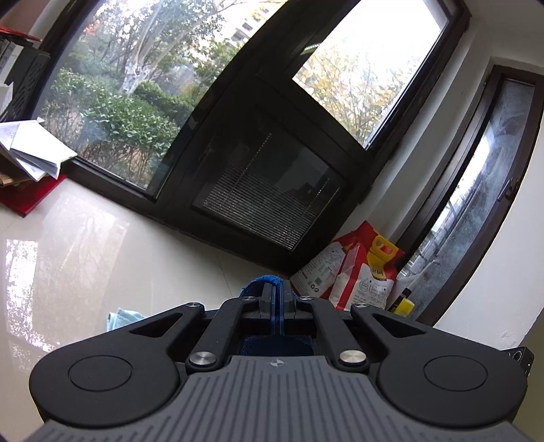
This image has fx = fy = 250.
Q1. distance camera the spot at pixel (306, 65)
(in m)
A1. Around 0.780 meters

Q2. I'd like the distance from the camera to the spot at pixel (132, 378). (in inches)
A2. Around 1.9 inches

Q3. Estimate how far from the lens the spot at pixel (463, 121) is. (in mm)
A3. Around 940 millimeters

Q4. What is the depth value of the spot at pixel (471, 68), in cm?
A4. Around 87.5 centimeters

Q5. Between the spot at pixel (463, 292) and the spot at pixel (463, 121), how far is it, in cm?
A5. Around 82.0 centimeters

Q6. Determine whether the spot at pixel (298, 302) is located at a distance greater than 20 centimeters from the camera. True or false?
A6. False

